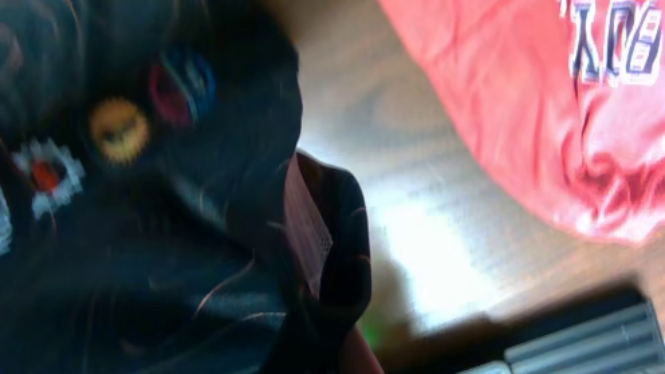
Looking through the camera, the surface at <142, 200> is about 10.5in away.
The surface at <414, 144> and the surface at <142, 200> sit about 6.8in from each other.
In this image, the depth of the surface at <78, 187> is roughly 10.5in.
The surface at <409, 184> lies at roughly 11.1in from the camera.
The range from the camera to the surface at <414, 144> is 10.7in.
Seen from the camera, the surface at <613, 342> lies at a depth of 12.1in.
